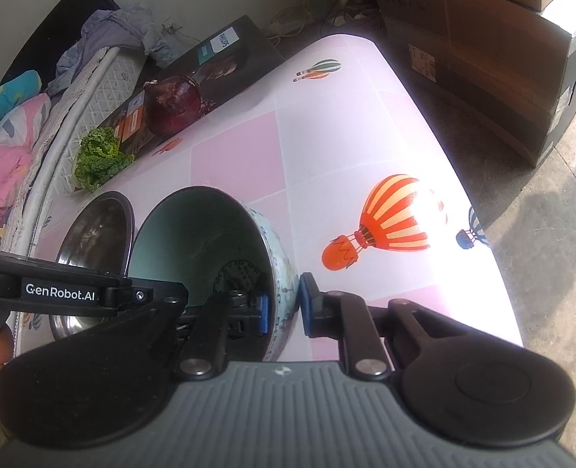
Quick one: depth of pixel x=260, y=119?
280 mm
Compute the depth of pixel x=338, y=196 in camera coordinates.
209 mm
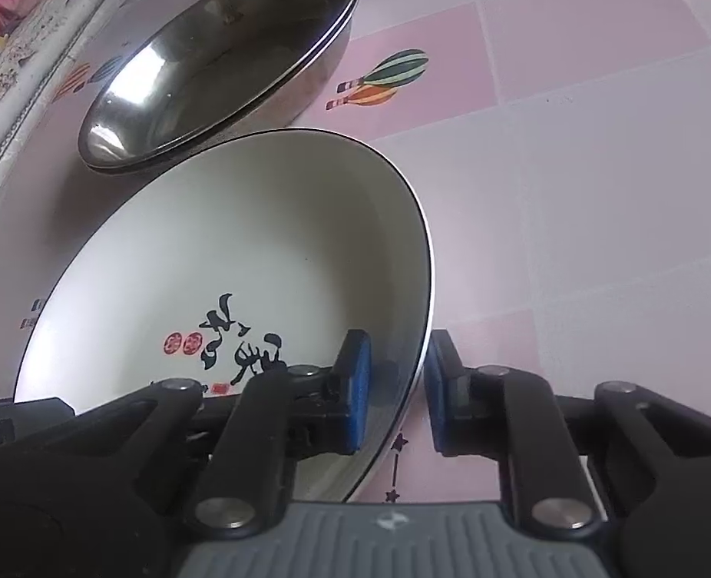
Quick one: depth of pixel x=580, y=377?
156 mm
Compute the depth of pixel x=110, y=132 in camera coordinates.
327 mm
